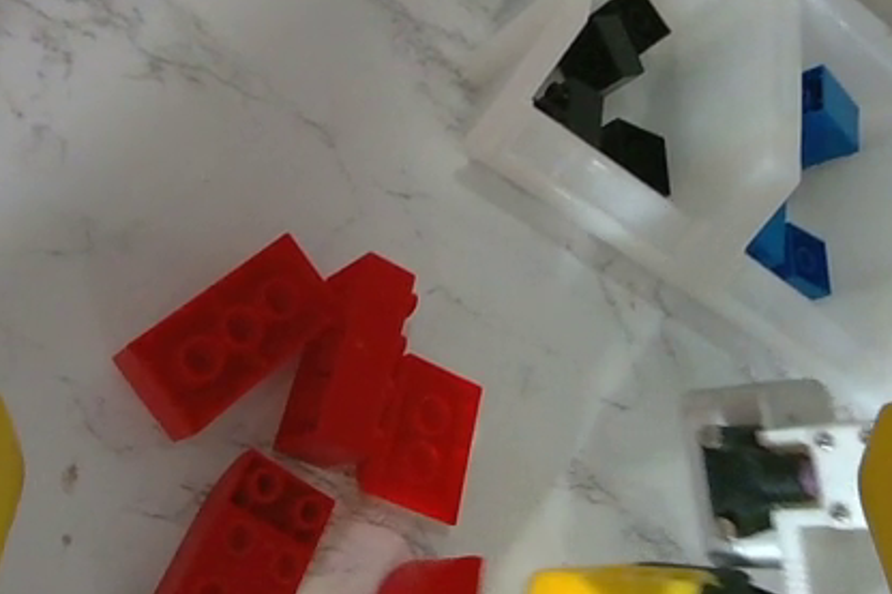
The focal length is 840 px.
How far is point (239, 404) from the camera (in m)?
0.27
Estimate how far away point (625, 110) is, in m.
0.43
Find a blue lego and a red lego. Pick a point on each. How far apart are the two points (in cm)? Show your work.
Blue lego: at (830, 138), depth ~ 43.5 cm
Red lego: at (191, 365), depth ~ 24.4 cm
Offset across the image ~ 28.8 cm
Depth offset = 43.5 - 24.4 = 19.1 cm
Distance = sqrt(offset across the image**2 + depth offset**2) = sqrt(28.8**2 + 19.1**2) = 34.6 cm
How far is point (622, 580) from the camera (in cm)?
25.9
